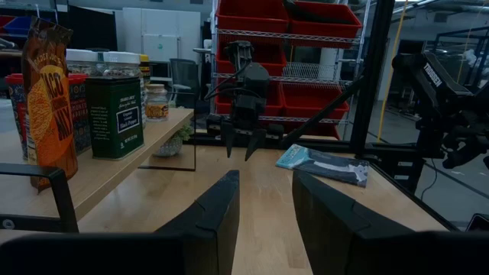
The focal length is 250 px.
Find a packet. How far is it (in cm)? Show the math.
Position in the image: (51, 152)
Edges: (26, 98), (69, 97)
Span in the image = sqrt((69 - 26)**2 + (98 - 97)**2) = 43 px
True span ~ 3.1 cm
Distance from the camera = focal length * true span / span in the image = 250 * 3.1 / 43 = 18.0 cm
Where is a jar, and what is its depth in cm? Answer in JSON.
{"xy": [157, 103], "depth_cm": 40.3}
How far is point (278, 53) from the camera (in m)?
1.89
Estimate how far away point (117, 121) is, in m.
0.24
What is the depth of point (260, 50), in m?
1.88
